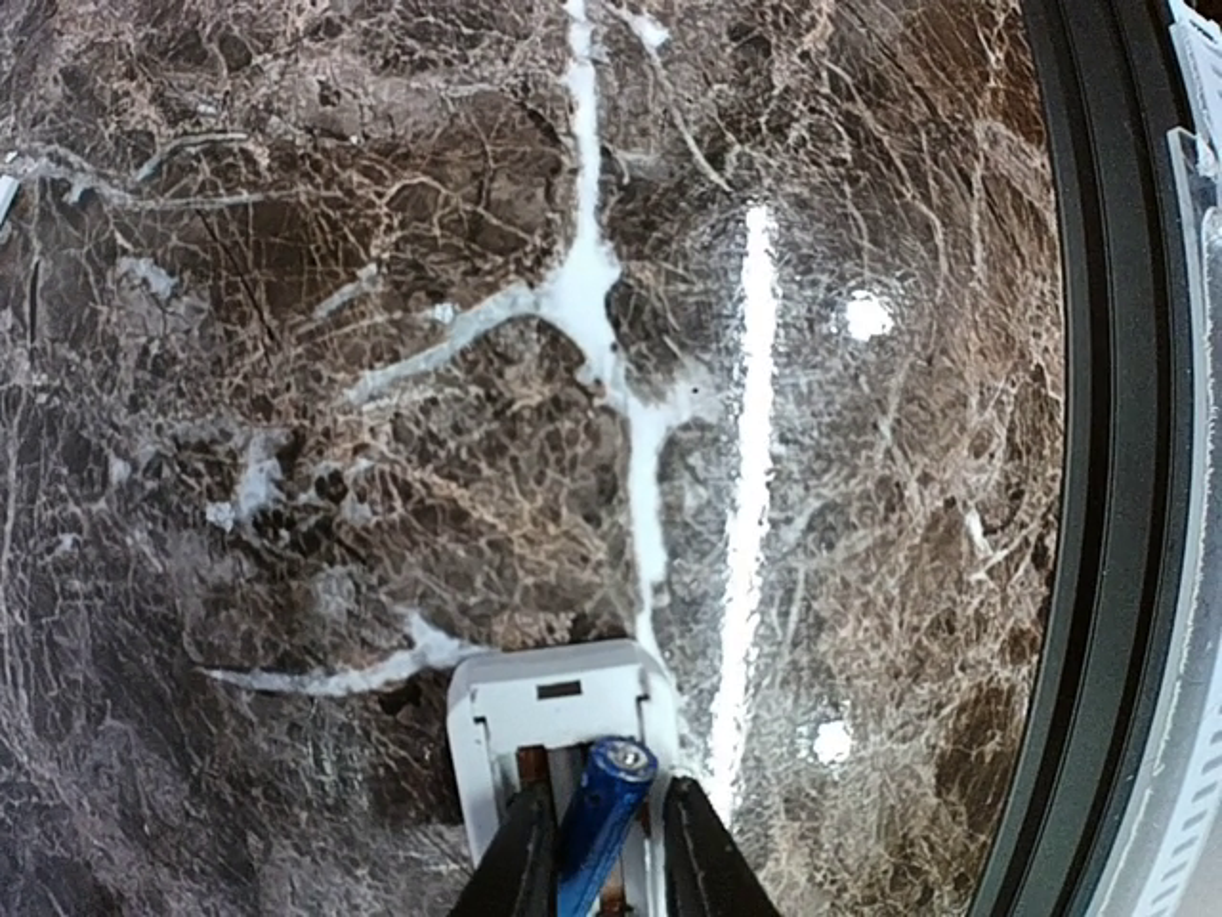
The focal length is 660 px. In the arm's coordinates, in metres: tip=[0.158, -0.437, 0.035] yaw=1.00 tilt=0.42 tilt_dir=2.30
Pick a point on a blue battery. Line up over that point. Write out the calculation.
Blue battery: at (621, 768)
Going straight down, the gripper lands at: (610, 808)
Offset right in the picture ~ 0.001 m
Offset up in the picture ~ 0.008 m
Picture right, in the arm's axes = (cos(yaw), sin(yaw)) = (cos(1.00), sin(1.00)) = (0.540, 0.841)
Picture up, in the arm's axes = (-sin(yaw), cos(yaw)) = (-0.841, 0.540)
Move = offset right * picture right + offset up * picture up = 0.001 * (0.540, 0.841) + 0.008 * (-0.841, 0.540) = (-0.006, 0.005) m
New position = tip + move = (0.158, -0.437) + (-0.006, 0.005) = (0.152, -0.432) m
Length of the move = sqrt((-0.006)**2 + 0.005**2) = 0.008 m
Lined up before the move (within 0.02 m)? 0.008 < 0.02, so yes
